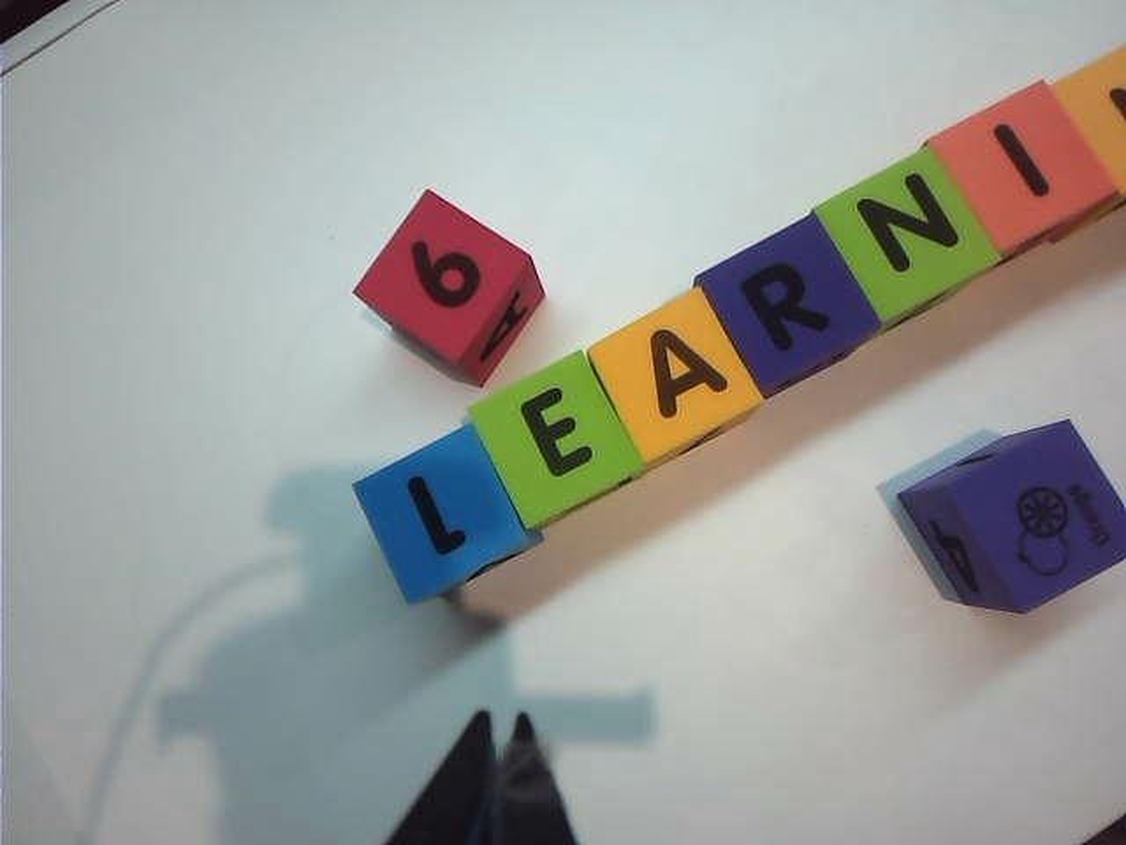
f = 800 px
(1) What's the blue block located at (x=440, y=511)'s width?
Solution: approx. 5.0 centimetres
(2) How much jaw opening does the yellow block located at (x=674, y=377) require?
Solution: approx. 4.8 centimetres
